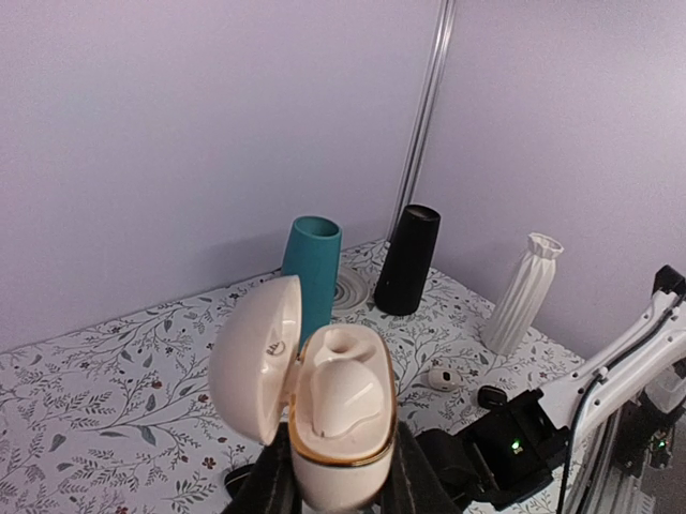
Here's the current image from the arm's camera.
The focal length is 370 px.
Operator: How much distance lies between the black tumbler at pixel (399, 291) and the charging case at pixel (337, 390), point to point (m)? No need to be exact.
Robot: About 0.65 m
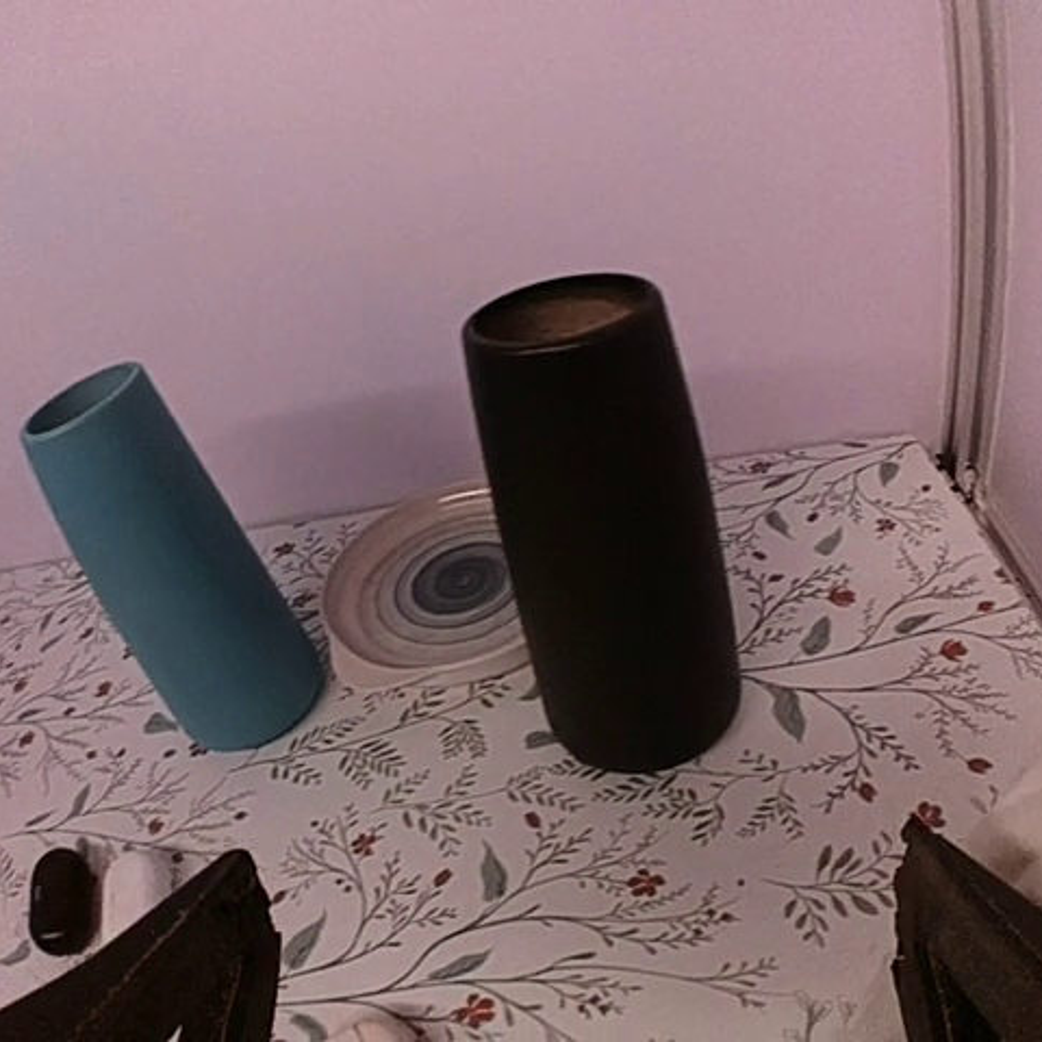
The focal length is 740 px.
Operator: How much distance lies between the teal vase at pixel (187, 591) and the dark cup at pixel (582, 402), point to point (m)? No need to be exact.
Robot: About 0.22 m
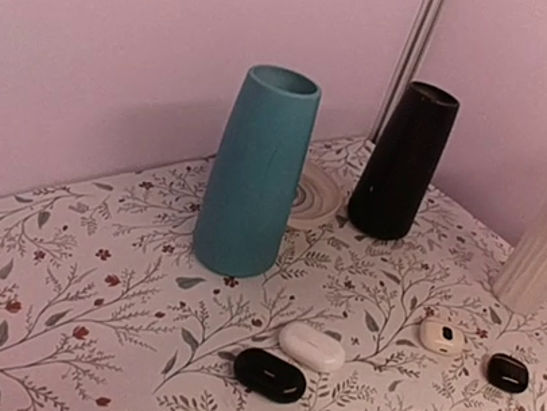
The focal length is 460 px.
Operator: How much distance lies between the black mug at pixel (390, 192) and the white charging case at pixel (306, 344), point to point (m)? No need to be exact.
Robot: About 0.26 m
